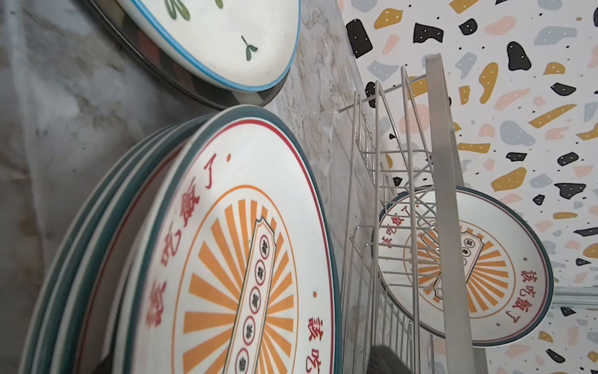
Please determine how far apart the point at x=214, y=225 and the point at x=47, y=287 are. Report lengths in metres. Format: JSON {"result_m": 0.063}
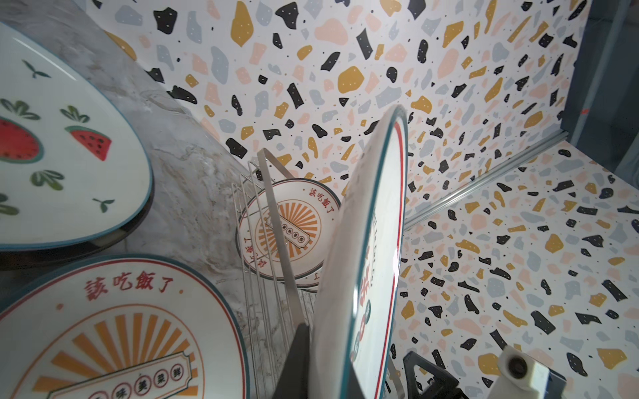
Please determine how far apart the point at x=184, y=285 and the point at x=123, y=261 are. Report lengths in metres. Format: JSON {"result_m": 0.061}
